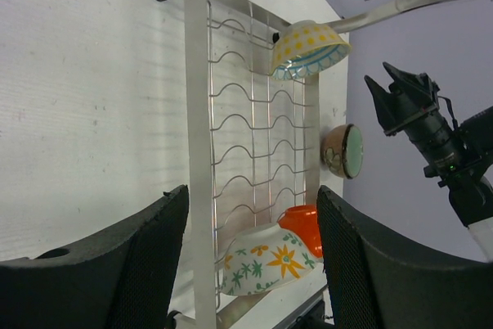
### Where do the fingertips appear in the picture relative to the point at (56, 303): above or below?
Above

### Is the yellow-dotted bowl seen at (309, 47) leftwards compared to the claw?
Nope

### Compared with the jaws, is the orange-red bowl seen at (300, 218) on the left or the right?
right

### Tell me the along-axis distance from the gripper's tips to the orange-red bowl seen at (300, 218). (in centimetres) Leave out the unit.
16.2

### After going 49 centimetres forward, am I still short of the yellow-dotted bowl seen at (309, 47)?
Nope

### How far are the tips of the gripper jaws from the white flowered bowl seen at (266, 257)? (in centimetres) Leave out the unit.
20.9

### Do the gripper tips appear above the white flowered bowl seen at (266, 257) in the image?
Yep

